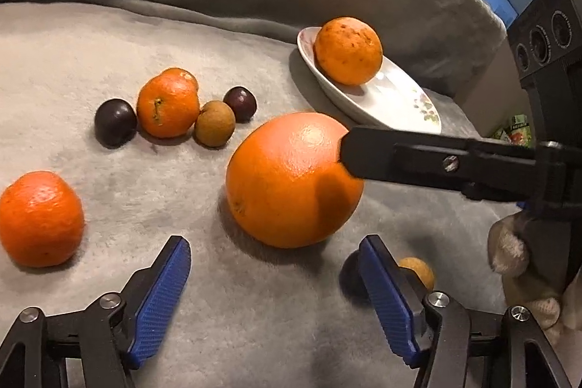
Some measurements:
[request] For the brown fruit at (215, 124) to have a smaller x coordinate than the dark fruit at (114, 117), which way must the x-axis increase across the image: right or left?
[reply] left
[request] After rotating the photo 90 degrees counterclockwise, is the dark fruit at (114, 117) lower or higher than the brown fruit at (215, 124)?
[reply] lower
